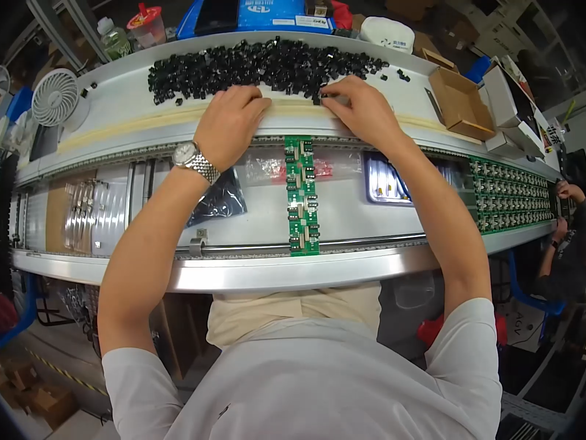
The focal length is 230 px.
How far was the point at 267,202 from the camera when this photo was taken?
1.409ft

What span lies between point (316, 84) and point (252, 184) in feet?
0.722

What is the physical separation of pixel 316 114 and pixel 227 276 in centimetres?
28.7

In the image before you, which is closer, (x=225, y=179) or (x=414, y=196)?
(x=414, y=196)

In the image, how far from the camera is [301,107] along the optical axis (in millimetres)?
335

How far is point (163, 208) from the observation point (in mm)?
250

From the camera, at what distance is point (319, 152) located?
1.406 ft

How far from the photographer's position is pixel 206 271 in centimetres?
29.3

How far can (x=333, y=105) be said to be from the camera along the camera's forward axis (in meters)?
0.318

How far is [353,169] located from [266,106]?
223mm

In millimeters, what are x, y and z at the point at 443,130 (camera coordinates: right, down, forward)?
(318, -188, 371)

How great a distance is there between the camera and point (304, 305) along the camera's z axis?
0.473 metres

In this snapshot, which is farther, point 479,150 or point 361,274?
point 479,150

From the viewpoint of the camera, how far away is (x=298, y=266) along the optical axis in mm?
310

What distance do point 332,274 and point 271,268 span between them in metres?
0.087

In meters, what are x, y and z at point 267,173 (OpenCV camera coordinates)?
(-0.048, -0.087, 0.415)

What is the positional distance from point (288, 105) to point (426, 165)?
0.761 feet

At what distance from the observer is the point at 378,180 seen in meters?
0.435

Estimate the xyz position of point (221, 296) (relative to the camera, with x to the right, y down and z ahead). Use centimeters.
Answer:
(-16.6, 17.7, 48.1)

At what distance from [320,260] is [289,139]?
190mm
